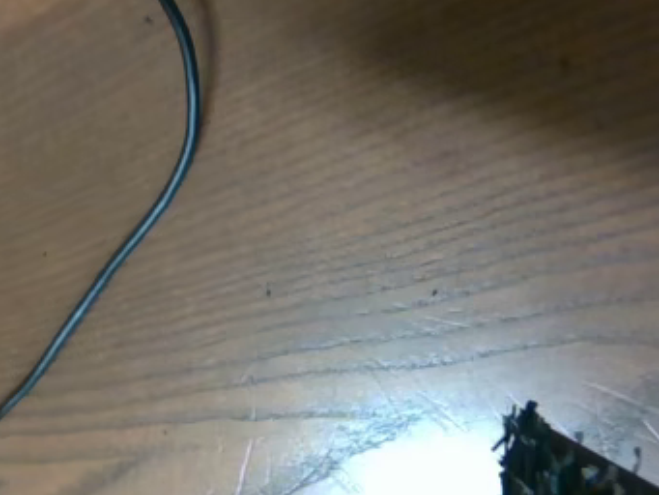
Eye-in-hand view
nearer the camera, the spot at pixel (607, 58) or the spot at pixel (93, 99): the spot at pixel (607, 58)
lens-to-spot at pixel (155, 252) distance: 23.5 centimeters
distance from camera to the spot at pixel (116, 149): 23.6 centimeters
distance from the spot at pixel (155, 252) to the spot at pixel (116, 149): 4.3 centimeters
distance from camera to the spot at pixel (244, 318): 22.9 centimeters
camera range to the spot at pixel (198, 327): 23.3 centimeters
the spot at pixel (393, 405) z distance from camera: 21.8 centimeters
